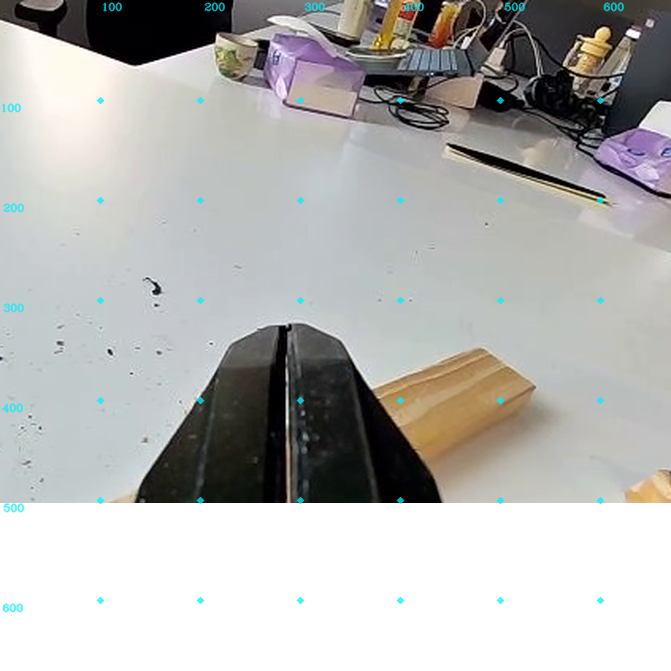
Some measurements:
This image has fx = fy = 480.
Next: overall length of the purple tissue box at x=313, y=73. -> 5.3 inches
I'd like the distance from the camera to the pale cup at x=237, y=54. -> 23.7 inches
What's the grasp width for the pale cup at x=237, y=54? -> 2.1 inches
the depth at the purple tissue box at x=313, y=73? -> 22.8 inches
